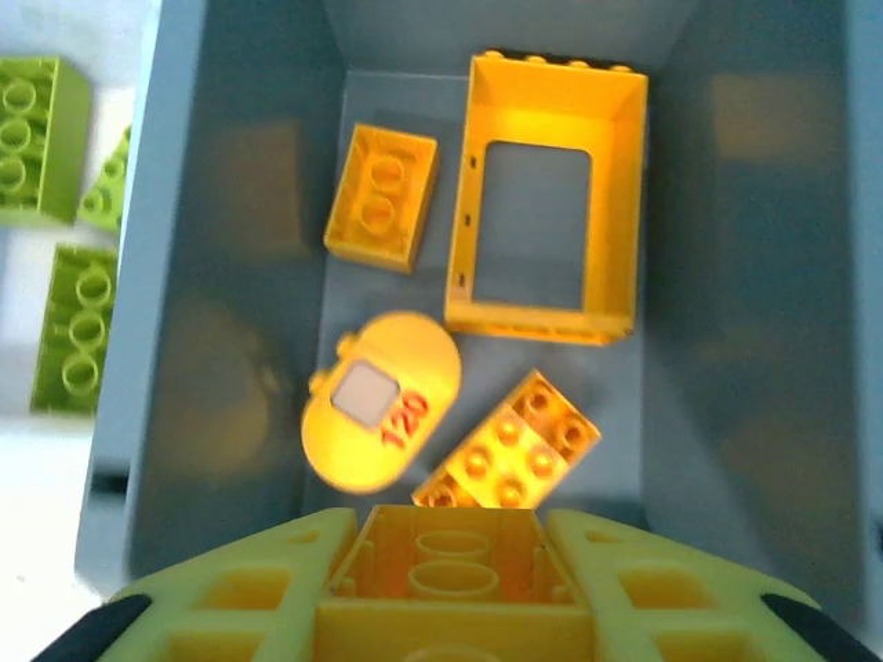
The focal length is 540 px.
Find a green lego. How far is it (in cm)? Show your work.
Position in the image: (44, 95)
Edges: (44, 58), (44, 222)
Size in pixels = 222 - 58 = 164 px
True size: about 6.4 cm
Distance from the camera = focal length * true size / size in pixels = 540 * 6.4 / 164 = 21.1 cm
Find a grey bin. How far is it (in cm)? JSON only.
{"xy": [737, 410], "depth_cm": 14.2}
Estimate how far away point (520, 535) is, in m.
0.094
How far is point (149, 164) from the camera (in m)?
0.109
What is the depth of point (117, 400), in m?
0.101
